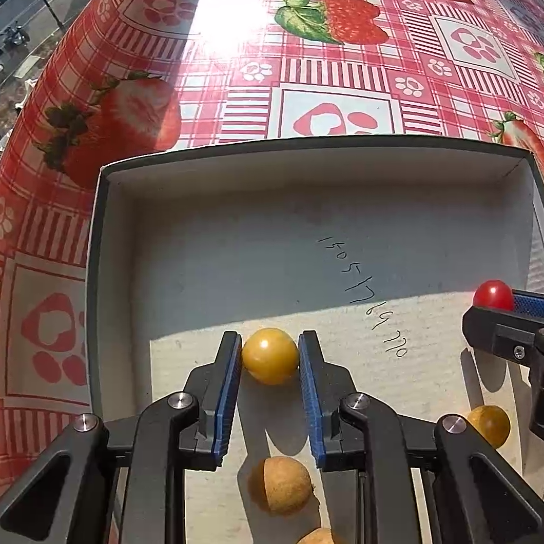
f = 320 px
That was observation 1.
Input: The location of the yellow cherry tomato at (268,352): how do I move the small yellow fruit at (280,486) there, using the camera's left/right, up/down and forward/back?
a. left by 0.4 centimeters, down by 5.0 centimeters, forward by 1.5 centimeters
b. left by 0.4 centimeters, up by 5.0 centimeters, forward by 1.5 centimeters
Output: b.
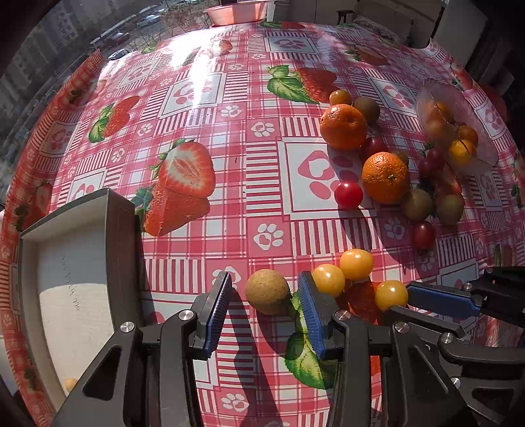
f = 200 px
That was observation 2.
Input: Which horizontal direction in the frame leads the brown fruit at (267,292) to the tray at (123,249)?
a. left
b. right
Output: a.
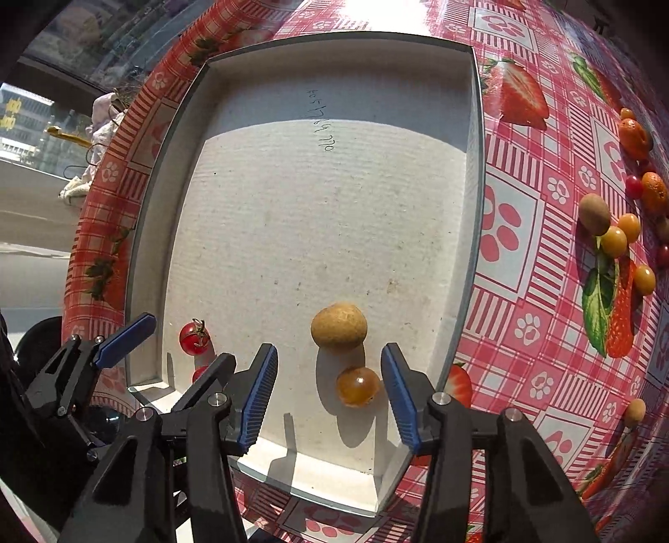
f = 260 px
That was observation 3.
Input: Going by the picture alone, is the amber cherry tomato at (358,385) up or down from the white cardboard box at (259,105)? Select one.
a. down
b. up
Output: a.
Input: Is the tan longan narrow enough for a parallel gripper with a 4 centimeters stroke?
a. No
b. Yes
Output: b.
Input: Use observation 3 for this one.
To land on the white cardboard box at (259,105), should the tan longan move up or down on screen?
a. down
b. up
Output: b.
